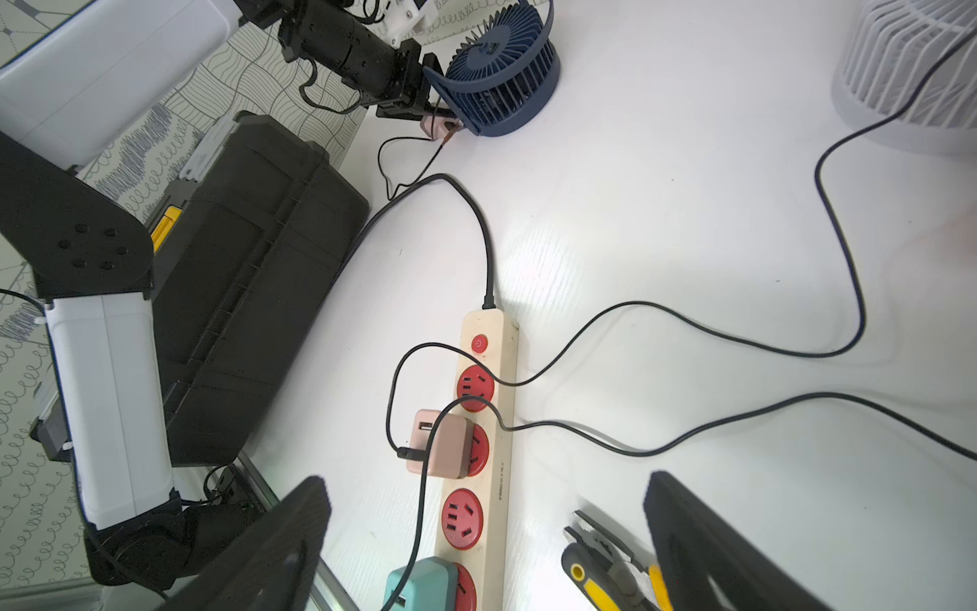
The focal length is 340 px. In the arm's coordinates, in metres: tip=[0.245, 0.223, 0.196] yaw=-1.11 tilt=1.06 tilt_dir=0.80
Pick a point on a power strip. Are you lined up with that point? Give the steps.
Power strip: at (476, 497)
Going straight down, the gripper lands at: (622, 499)
Gap right in the image: about -0.103 m
Gap up in the image: about 0.000 m
Image right, in the arm's axes = (cos(yaw), sin(yaw)) = (cos(-1.11), sin(-1.11)) = (0.445, -0.896)
Image up, in the arm's axes = (-sin(yaw), cos(yaw)) = (0.896, 0.445)
Move = gap right * image right + gap up * image up = -0.103 * (0.445, -0.896) + 0.000 * (0.896, 0.445) = (-0.046, 0.092) m
New position = tip + move = (0.245, 0.223) + (-0.046, 0.092) = (0.199, 0.315) m
Distance to move = sqrt((-0.046)^2 + 0.092^2) = 0.103 m
Lined up (within 0.02 m)? 0.103 >= 0.02, so no
